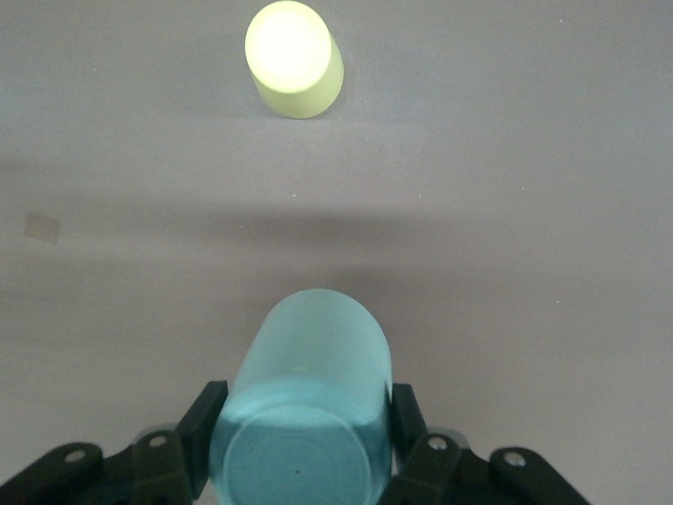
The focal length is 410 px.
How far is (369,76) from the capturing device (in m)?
0.34

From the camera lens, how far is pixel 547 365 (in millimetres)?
408

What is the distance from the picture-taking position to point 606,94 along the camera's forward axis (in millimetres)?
349

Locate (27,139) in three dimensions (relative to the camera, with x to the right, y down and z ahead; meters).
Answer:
(-0.273, -0.101, 0.354)

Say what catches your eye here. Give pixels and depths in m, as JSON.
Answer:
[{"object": "mint cup", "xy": [305, 404], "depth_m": 0.122}]

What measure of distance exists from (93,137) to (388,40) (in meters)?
0.27

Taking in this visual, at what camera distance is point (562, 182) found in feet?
1.20

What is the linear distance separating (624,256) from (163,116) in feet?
1.45

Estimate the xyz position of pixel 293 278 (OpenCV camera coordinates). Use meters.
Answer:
(-0.043, 0.023, 0.384)

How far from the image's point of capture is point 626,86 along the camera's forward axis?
348 millimetres

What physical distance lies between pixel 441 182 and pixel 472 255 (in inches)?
2.95

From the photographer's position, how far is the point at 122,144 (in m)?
0.35

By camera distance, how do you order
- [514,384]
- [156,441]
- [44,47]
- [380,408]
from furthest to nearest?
[514,384], [44,47], [380,408], [156,441]

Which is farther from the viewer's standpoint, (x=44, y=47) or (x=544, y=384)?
(x=544, y=384)

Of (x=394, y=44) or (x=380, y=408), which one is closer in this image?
(x=380, y=408)

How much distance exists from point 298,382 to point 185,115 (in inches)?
11.83

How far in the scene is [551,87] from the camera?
0.35 metres

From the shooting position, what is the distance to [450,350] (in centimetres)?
40.3
